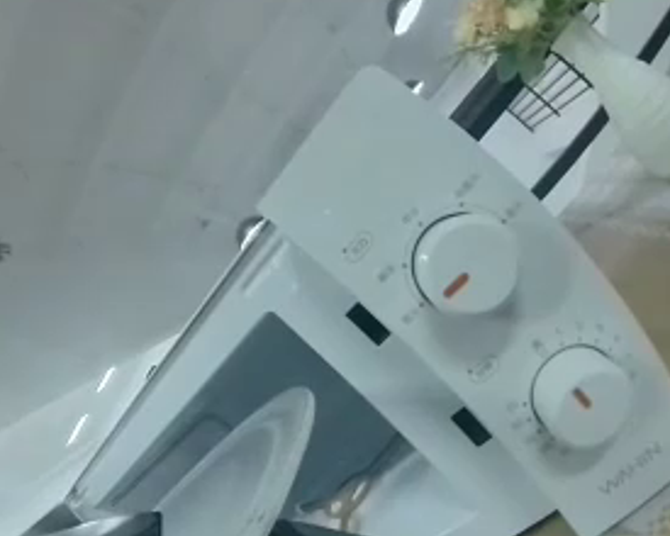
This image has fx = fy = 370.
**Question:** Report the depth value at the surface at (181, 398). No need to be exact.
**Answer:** Close to 0.21 metres.

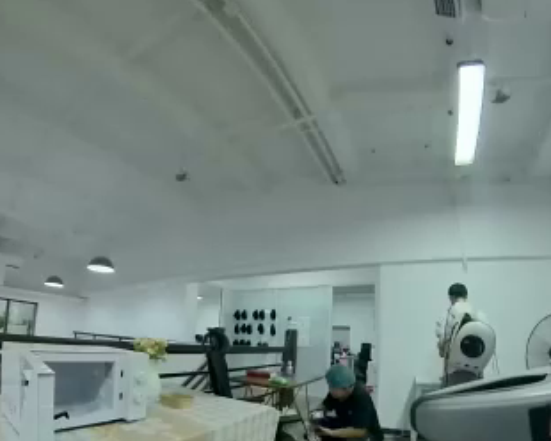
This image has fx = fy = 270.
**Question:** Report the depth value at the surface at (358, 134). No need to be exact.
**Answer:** Close to 3.17 metres.

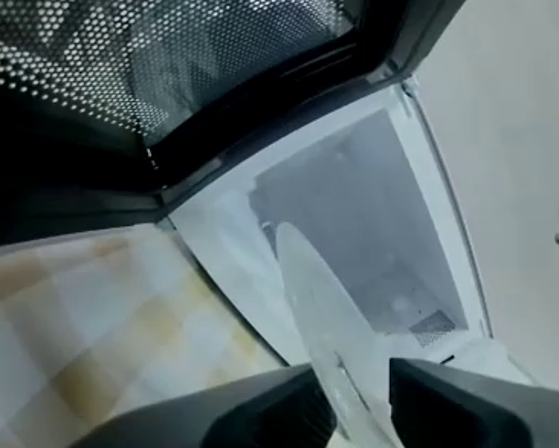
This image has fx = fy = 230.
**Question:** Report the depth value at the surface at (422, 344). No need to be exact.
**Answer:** Close to 0.23 metres.

